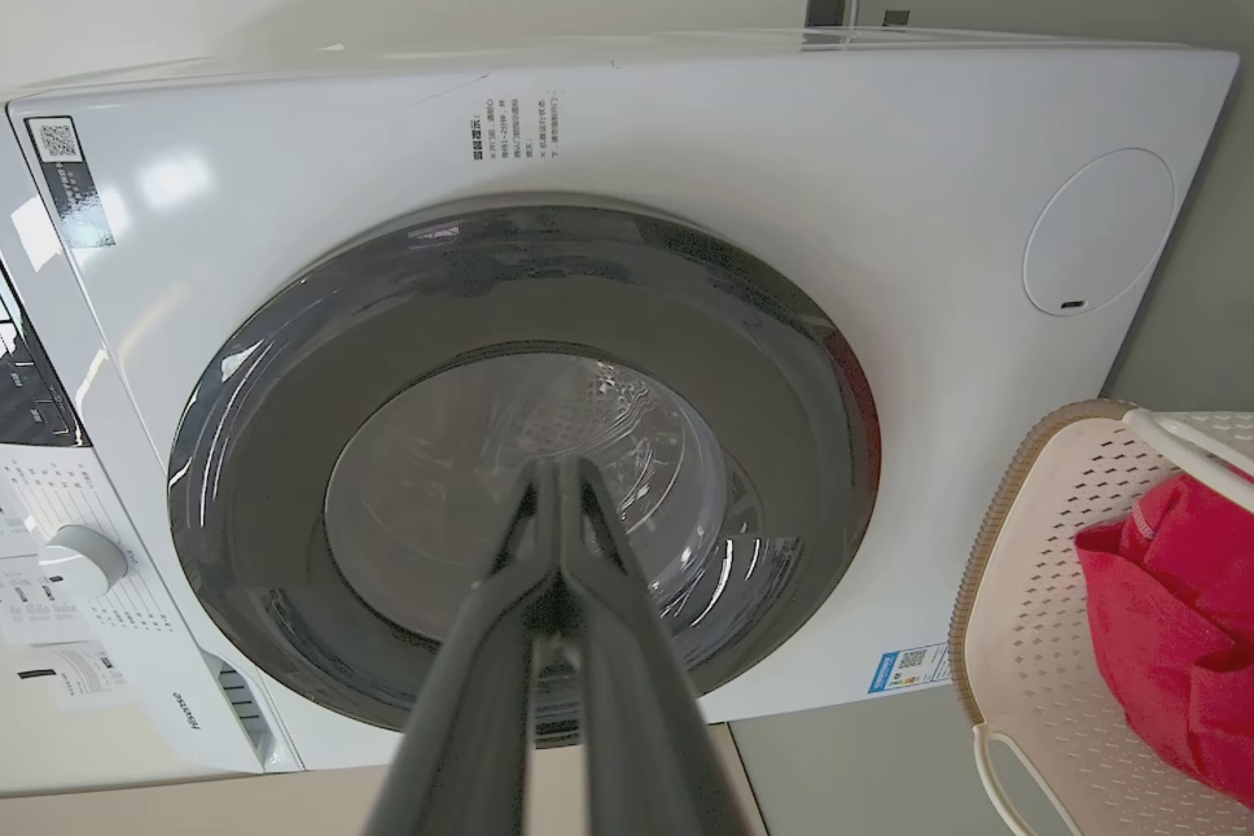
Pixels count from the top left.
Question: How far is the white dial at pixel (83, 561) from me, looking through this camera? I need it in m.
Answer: 0.478

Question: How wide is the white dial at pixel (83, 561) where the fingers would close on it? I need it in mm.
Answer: 55

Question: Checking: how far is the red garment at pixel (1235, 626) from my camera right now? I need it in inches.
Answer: 14.1

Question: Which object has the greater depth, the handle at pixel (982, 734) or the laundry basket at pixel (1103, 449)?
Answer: handle

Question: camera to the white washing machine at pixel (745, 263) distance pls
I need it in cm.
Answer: 36.0

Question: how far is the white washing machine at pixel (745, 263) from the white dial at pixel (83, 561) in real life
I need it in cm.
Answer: 51.9

